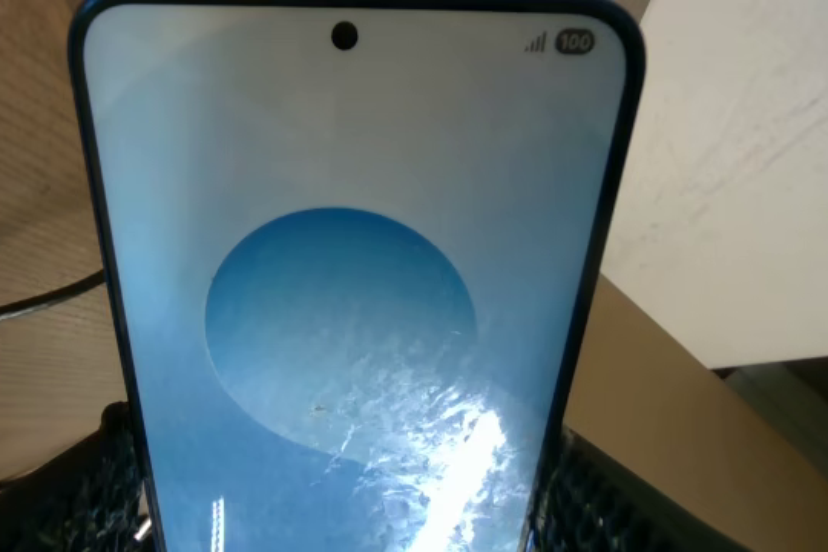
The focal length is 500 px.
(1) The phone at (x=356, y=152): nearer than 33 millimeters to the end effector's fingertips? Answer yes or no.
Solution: no
